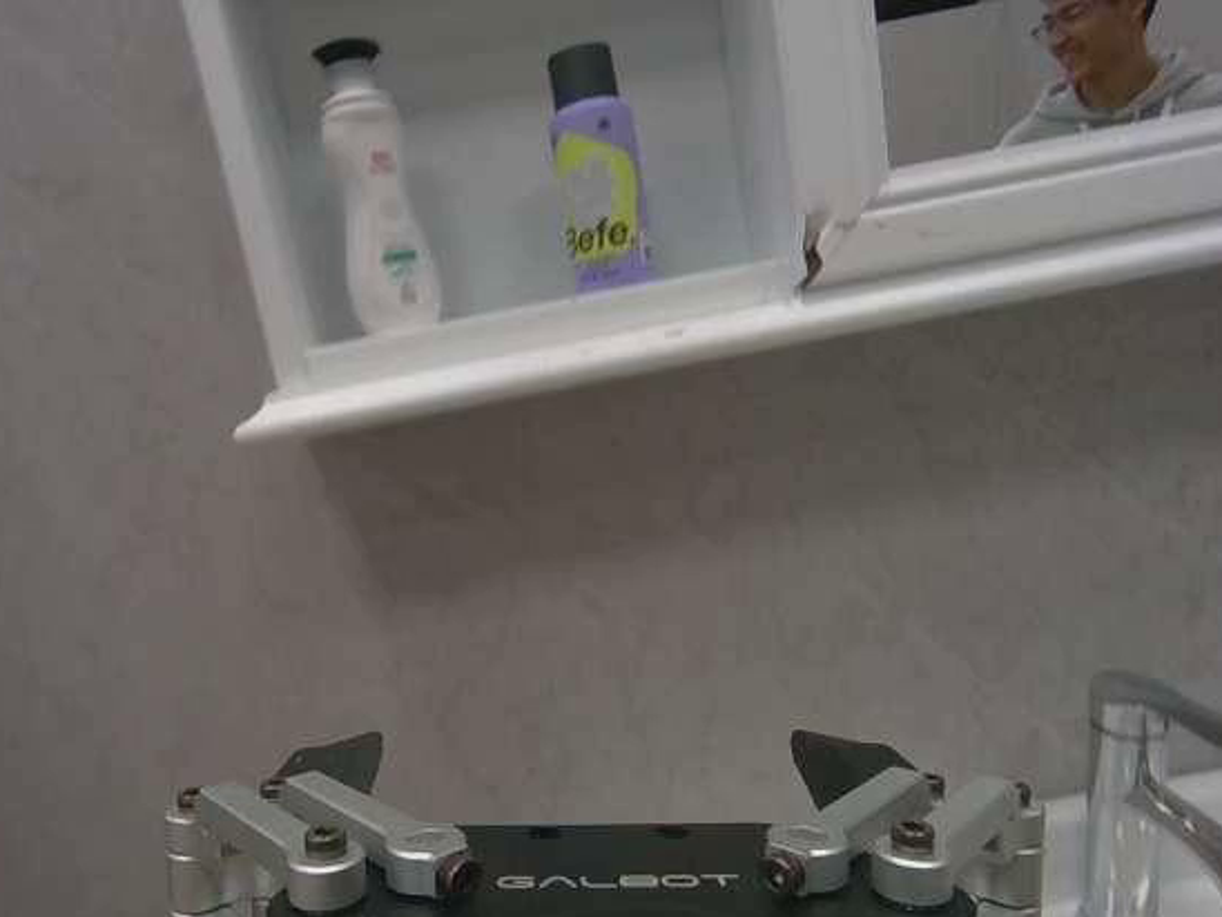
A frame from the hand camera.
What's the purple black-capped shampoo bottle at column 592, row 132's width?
0.043 metres.

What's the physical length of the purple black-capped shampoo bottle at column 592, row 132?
0.120 metres.

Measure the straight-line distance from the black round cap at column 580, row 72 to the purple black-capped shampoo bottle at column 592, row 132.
0.031 metres.

